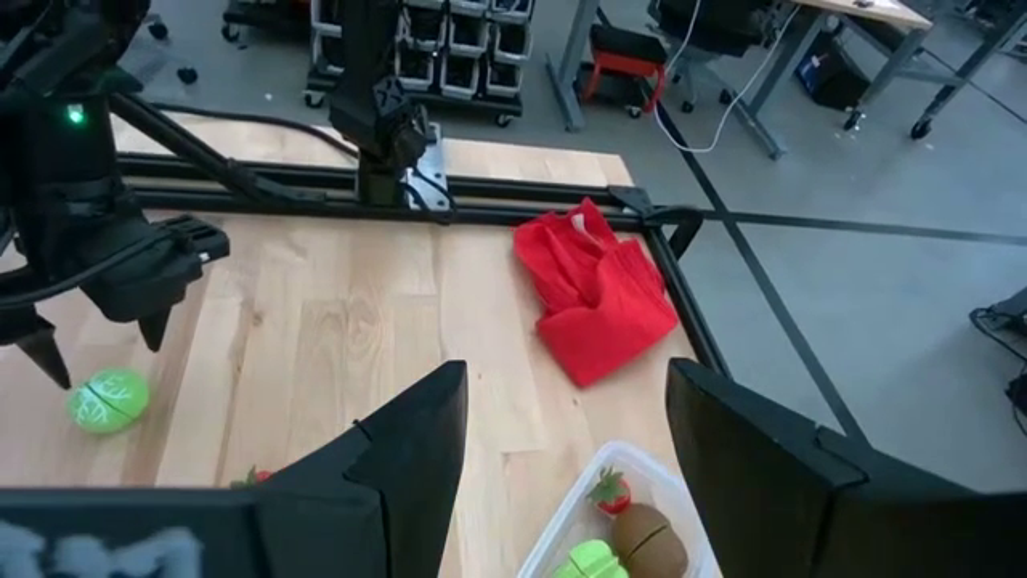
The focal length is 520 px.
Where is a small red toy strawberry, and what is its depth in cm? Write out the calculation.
Location: (612, 492)
Edges: (603, 509), (622, 474)
Span in the image = √((622 − 603)² + (509 − 474)²) = 40 px
True span ≈ 3.5 cm
Depth = focal length × true span / span in the image = 520 × 3.5 / 40 = 45.5 cm
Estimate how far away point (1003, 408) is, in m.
1.849
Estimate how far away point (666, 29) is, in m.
2.793
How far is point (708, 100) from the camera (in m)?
3.052
